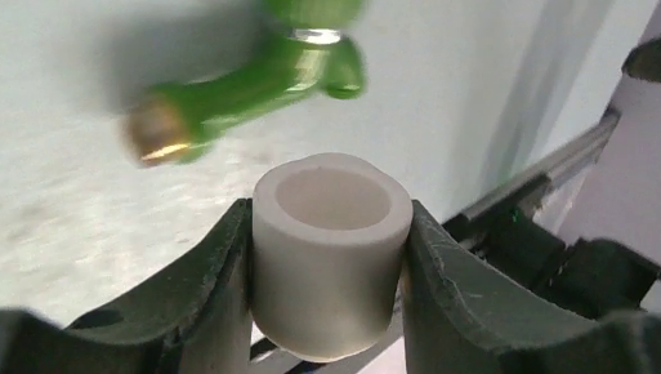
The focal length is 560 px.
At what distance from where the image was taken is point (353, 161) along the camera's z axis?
130 mm

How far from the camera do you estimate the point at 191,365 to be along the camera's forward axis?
68mm

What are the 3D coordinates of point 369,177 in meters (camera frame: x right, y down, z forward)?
(0.009, -0.002, 0.126)

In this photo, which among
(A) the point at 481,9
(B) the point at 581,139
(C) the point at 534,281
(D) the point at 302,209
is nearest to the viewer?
(D) the point at 302,209

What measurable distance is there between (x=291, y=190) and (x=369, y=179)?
1.8 centimetres

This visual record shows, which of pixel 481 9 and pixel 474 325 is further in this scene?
pixel 481 9

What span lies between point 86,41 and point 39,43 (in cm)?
1.3

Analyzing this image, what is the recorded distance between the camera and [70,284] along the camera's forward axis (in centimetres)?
20.9

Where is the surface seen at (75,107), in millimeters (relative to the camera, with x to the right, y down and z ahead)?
(-78, -24, 169)

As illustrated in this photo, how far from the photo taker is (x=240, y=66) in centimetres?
20.6

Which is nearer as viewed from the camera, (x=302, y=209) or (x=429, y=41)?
(x=302, y=209)

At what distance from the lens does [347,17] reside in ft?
0.592

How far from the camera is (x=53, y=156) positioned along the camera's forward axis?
0.173 m

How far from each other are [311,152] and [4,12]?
0.506ft

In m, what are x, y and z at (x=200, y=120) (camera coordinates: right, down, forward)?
(-0.041, -0.021, 0.177)

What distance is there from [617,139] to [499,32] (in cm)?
49.9

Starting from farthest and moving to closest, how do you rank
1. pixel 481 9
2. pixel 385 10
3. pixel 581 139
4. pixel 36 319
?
pixel 581 139 → pixel 481 9 → pixel 385 10 → pixel 36 319

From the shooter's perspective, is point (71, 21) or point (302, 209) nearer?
point (302, 209)

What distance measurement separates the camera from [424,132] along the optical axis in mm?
348

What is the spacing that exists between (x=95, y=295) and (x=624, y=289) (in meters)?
0.421

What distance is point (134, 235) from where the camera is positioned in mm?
218

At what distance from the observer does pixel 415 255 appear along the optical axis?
10.8 centimetres

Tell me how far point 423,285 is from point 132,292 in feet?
0.157
